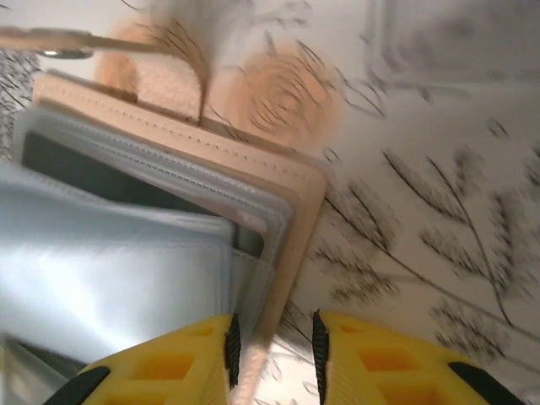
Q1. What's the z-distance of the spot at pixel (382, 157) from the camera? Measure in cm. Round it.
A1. It's 8 cm away.

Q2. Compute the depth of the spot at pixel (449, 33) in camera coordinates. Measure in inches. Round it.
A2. Depth: 3 in.

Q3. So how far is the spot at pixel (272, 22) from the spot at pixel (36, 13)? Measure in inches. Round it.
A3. Best guess: 3 in.

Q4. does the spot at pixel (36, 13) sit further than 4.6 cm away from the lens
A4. yes

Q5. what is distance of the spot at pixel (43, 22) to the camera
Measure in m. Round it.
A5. Approximately 0.11 m.

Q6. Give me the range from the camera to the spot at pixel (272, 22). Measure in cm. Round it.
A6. It's roughly 8 cm from the lens.

